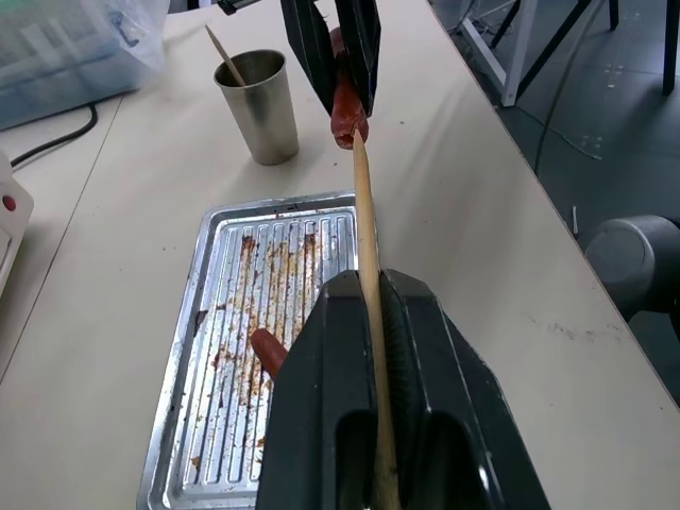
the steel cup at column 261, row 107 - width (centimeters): 5.0
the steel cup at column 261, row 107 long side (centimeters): 9.7
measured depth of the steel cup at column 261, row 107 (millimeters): 342
